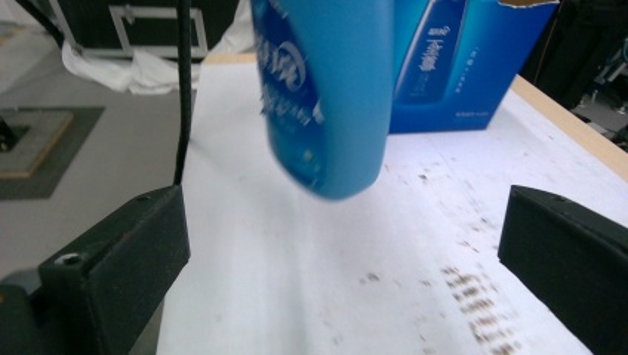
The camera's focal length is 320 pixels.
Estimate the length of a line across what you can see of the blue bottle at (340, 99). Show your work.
Real size ~ 5.1 cm
Edges: (262, 99), (391, 99)
Size in pixels = 391 - 262 = 129 px
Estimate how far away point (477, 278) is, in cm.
26.9
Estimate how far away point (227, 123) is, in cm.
41.0
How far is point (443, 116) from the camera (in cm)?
40.6
